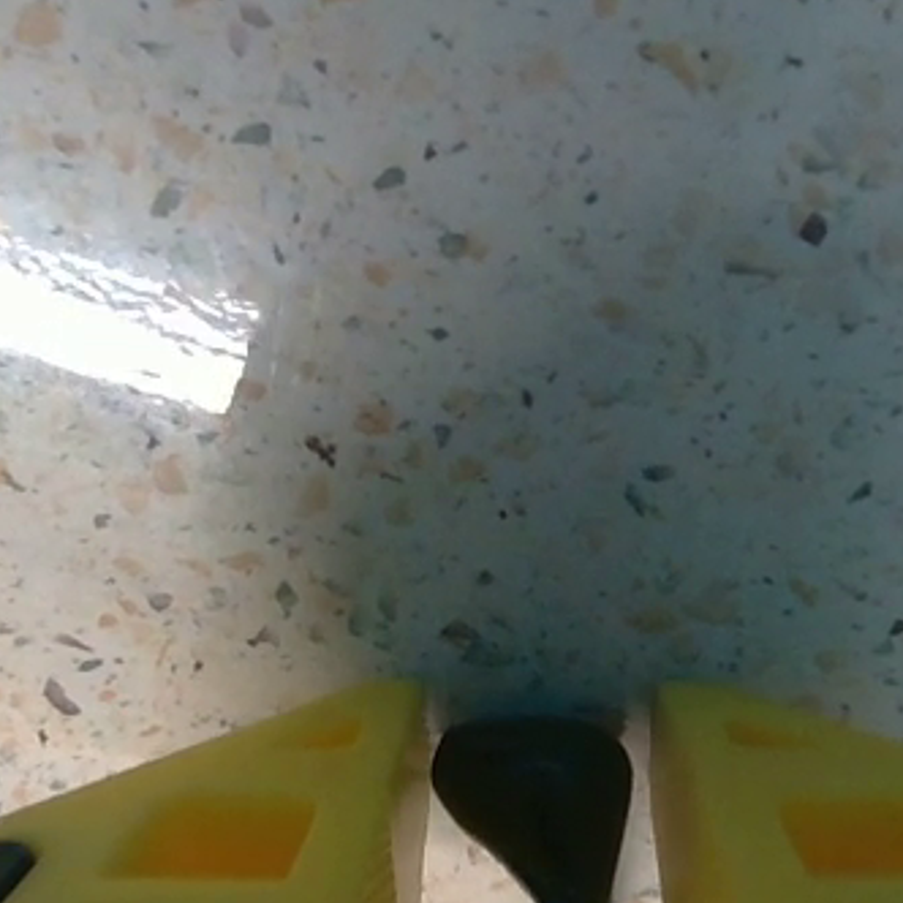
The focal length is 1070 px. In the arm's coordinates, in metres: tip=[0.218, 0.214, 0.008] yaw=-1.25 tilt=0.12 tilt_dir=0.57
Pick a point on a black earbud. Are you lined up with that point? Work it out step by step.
Black earbud: at (537, 801)
Where the gripper would land: (539, 730)
Gap right in the picture ~ 0.000 m
Gap up in the picture ~ -0.002 m
Picture right, in the arm's axes = (cos(yaw), sin(yaw)) = (cos(-1.25), sin(-1.25)) = (0.315, -0.949)
Picture up, in the arm's axes = (-sin(yaw), cos(yaw)) = (0.949, 0.315)
Move = gap right * picture right + gap up * picture up = 0.000 * (0.315, -0.949) + (-0.002) * (0.949, 0.315) = (-0.002, -0.001) m
Goal = tip + move = (0.218, 0.214) + (-0.002, -0.001) = (0.216, 0.213) m
Distance to move = sqrt((-0.002)**2 + (-0.001)**2) = 0.002 m
Lined up (within 0.02 m)? 0.002 < 0.02, so yes
